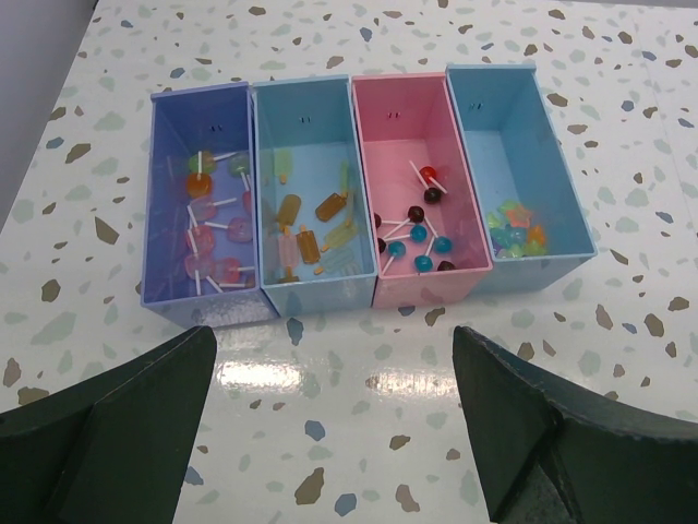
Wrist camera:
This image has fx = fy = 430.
1. Find the depth of the point at (284, 489).
283 mm
2. How far does the camera sit from the point at (53, 341)?
317 mm
3. Does the point at (516, 149) sit beyond the 180 mm mark from the camera?
yep
4. nearer the camera? the point at (421, 43) or the point at (181, 425)
the point at (181, 425)
5. Please verify whether the lens is less than 200 mm from the point at (64, 187).
nope
6. How far away does the point at (224, 278) sit from the point where this was shot?
335 mm
